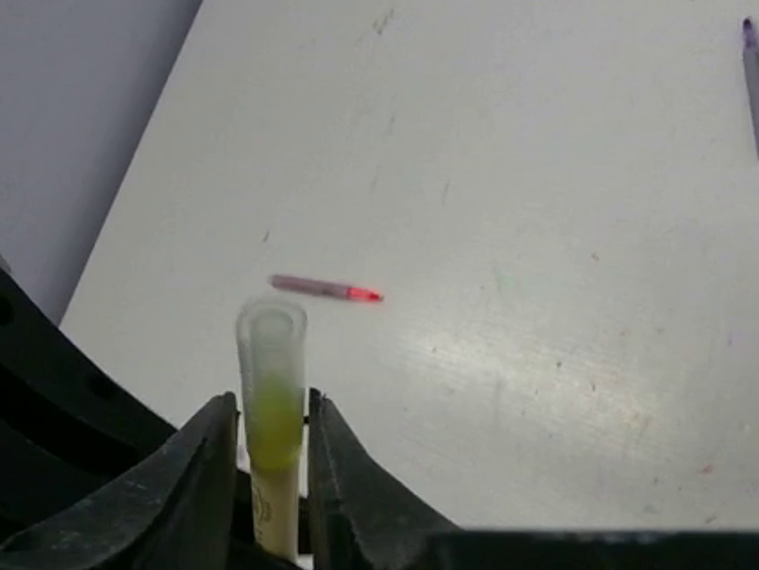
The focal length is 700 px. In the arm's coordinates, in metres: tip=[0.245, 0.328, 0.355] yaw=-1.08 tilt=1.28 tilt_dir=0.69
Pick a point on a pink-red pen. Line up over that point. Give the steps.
Pink-red pen: at (290, 285)
Spot straight below the gripper: (269, 413)
Offset right in the image ≈ -0.220 m (measured parallel to the ground, though from here the point appears right of the landing spot)
Offset up in the image ≈ 0.201 m
Image right, in the arm's axes = (cos(yaw), sin(yaw)) = (cos(-1.08), sin(-1.08)) = (0.471, -0.882)
Image up, in the arm's axes = (-sin(yaw), cos(yaw)) = (0.882, 0.471)
Move = offset right * image right + offset up * image up = -0.220 * (0.471, -0.882) + 0.201 * (0.882, 0.471) = (0.074, 0.289) m
Goal = tip + move = (0.245, 0.328) + (0.074, 0.289) = (0.319, 0.617) m
Distance to move = sqrt(0.074^2 + 0.289^2) = 0.298 m
Lined up to begin with (within 0.02 m)? 0.298 >= 0.02, so no
